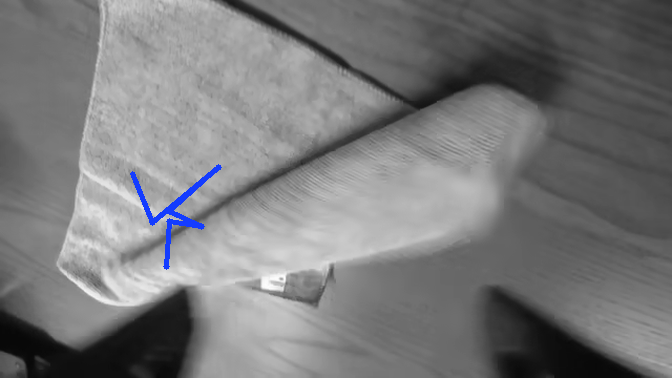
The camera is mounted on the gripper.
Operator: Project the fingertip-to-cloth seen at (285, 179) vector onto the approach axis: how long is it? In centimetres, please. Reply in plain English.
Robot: Moving straight along its axis, the tool tip reaches the level of the cloth seen at (285, 179) after 13.8 centimeters.
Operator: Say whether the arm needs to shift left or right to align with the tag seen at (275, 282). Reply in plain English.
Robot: To center on the tag seen at (275, 282), the arm must translate left.
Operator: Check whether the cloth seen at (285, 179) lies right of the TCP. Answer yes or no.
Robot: no
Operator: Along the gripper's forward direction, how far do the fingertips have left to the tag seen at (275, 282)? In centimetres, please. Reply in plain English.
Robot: To be level with the tag seen at (275, 282), the gripper must still advance 14.9 centimeters.
